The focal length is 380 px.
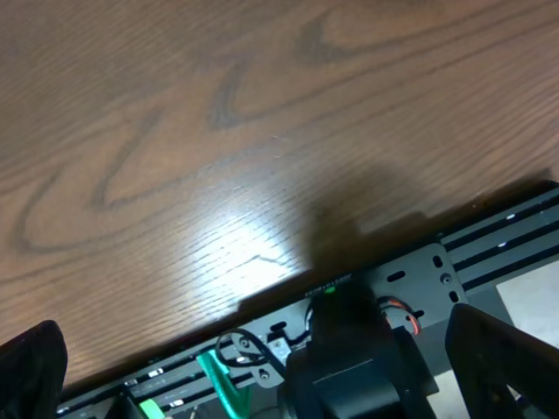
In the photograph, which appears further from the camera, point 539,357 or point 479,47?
point 479,47

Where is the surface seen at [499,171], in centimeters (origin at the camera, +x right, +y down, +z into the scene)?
(18.5, -3.2, 33.5)

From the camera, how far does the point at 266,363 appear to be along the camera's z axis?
35.0cm

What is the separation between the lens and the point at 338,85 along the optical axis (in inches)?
12.57

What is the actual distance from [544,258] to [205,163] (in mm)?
296

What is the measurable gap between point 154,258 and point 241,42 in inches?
8.36

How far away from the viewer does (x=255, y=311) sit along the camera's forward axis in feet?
1.210

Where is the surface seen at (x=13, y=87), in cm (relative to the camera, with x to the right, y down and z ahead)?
(-24.1, -11.1, 32.0)

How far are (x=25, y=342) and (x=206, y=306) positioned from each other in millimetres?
306

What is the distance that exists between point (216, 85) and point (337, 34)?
0.107 metres

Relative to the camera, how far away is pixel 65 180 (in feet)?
1.114

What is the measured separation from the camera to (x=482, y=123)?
326 millimetres

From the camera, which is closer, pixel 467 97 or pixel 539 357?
pixel 539 357

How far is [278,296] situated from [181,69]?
22.5 cm

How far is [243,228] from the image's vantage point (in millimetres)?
349

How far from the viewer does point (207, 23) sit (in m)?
0.308

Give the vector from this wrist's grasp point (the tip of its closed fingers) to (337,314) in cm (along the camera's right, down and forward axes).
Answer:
(5.2, 4.6, 19.9)

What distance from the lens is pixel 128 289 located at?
0.365 metres

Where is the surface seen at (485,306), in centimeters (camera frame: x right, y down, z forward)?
(18.7, 8.9, 36.1)

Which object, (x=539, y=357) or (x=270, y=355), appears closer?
(x=539, y=357)

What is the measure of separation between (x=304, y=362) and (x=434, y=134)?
0.218 meters

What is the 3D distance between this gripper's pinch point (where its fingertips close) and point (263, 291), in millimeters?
273

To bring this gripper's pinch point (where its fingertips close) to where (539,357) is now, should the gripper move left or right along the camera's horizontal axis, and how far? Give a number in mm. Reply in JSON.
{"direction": "right", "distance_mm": 56}

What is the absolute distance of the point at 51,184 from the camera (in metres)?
0.340

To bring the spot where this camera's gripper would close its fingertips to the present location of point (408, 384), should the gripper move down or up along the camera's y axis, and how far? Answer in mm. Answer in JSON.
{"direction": "down", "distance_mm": 54}
